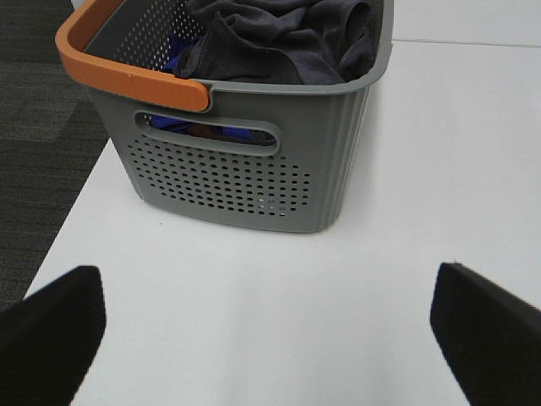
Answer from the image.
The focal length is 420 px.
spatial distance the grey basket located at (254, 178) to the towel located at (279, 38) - 8.8 inches
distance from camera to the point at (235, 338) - 14.4 inches
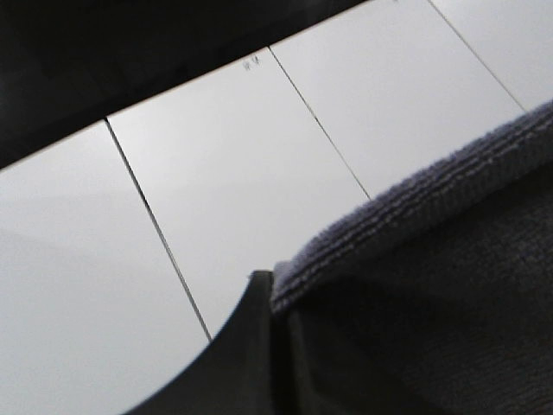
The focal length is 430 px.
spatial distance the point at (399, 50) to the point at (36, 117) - 69.6 inches
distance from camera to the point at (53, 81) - 82.2 inches
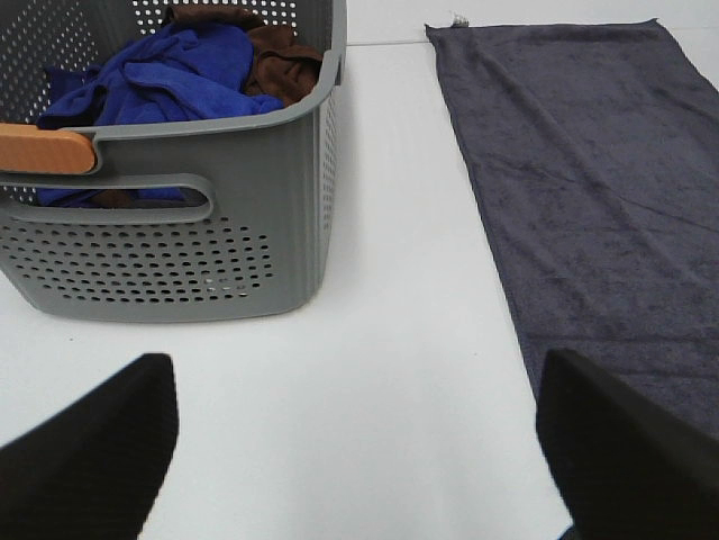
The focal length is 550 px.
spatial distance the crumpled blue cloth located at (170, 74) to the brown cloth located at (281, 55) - 5.3 inches
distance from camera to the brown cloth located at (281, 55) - 22.5 inches
